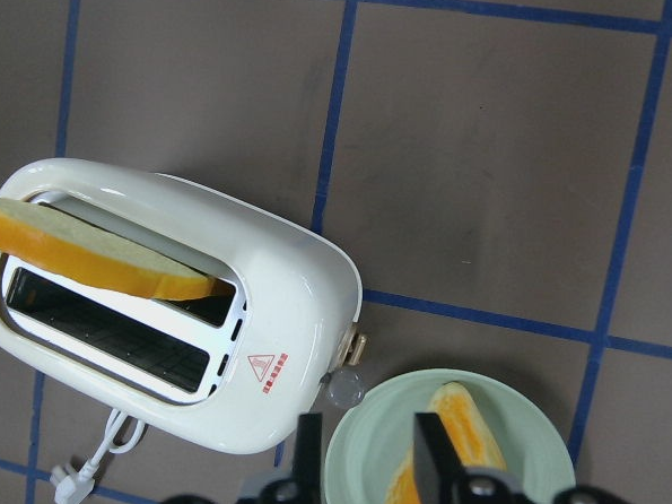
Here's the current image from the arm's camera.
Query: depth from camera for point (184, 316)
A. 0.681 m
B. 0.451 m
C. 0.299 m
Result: C. 0.299 m
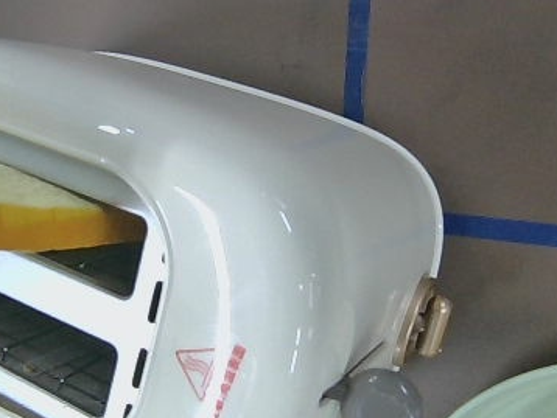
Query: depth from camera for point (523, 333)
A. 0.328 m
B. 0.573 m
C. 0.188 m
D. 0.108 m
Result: A. 0.328 m
